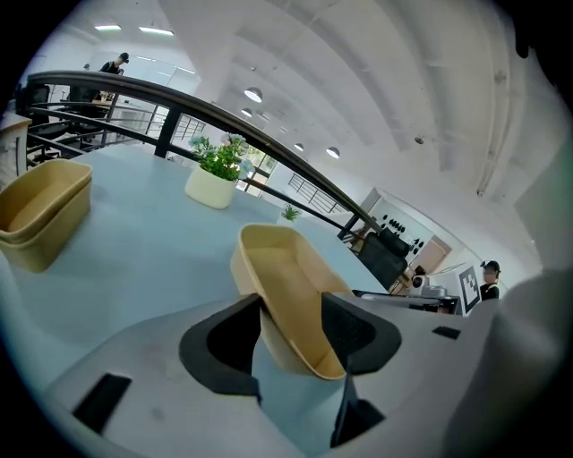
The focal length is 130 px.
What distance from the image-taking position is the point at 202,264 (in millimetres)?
178

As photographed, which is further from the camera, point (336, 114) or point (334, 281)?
point (336, 114)

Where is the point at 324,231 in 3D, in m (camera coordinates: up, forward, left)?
(-0.019, 0.794, -0.207)

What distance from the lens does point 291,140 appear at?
18.449ft

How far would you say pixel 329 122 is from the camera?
3.981 meters

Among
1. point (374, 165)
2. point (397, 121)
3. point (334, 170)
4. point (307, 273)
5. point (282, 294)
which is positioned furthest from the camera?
point (334, 170)

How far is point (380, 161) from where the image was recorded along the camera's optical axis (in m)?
3.762

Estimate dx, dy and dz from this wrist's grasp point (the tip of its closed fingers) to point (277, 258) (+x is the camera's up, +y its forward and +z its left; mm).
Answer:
(12, 74, 24)

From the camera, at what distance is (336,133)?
4.434m

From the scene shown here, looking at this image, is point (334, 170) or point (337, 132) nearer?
point (337, 132)

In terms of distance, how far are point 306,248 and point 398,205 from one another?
18.379 feet

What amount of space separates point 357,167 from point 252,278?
18.049ft

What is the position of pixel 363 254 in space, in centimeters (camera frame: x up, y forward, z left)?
(-24.7, 115.7, -68.8)

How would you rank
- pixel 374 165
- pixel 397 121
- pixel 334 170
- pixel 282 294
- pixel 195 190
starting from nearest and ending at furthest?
pixel 282 294 → pixel 195 190 → pixel 397 121 → pixel 374 165 → pixel 334 170

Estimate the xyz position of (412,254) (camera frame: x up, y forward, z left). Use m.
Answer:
(-0.951, 3.834, -4.380)

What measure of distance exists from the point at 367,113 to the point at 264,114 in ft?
12.862

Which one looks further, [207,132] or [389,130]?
[207,132]

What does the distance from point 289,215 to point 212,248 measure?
26.3cm

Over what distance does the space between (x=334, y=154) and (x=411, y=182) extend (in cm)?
253.3

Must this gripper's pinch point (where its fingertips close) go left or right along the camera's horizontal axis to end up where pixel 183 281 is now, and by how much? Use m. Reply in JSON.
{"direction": "left", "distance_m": 0.142}

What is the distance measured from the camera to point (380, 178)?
3.788 m

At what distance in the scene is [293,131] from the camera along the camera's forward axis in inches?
204.24

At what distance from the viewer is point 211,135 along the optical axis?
15.106 ft

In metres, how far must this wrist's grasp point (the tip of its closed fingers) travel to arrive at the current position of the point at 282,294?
0.048

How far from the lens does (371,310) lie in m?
0.065

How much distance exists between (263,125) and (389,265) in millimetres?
6521

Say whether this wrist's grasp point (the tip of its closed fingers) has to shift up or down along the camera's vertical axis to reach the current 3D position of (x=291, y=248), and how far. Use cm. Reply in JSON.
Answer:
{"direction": "up", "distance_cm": 2.3}
